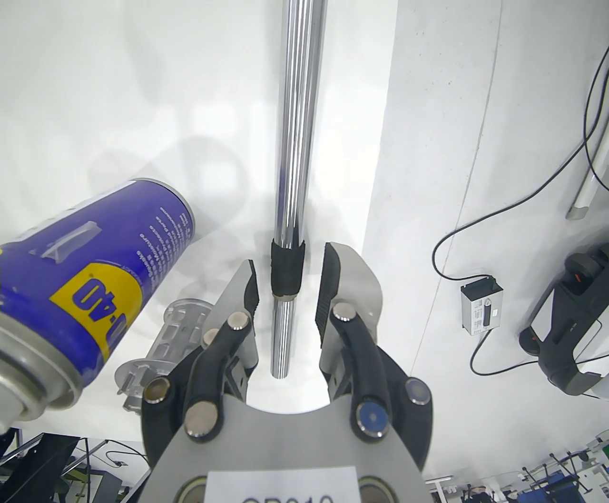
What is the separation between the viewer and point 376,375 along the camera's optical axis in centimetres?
6.7

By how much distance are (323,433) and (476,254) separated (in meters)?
1.007

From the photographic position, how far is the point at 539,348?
99.5 centimetres

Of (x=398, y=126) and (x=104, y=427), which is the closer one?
(x=104, y=427)

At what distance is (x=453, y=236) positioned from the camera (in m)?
0.781

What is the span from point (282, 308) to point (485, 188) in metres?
0.862

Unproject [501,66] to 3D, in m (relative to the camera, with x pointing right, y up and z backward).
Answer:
(0.546, 0.495, -0.537)

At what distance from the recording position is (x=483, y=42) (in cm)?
51.1

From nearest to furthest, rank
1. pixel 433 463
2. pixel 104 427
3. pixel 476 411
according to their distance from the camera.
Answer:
pixel 104 427 → pixel 476 411 → pixel 433 463

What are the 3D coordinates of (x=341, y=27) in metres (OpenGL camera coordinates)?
(0.018, 0.089, -0.084)

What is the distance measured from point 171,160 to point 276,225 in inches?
2.38

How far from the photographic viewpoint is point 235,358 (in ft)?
0.251

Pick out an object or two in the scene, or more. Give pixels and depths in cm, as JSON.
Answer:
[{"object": "rod", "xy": [296, 119], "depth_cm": 9.0}, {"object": "can", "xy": [96, 271], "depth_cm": 6.5}]

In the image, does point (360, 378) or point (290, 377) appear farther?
point (290, 377)

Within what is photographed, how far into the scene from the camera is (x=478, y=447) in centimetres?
164.3

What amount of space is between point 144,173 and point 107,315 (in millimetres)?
79

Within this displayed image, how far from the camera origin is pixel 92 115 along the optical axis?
0.099 metres

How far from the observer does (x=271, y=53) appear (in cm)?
8.9
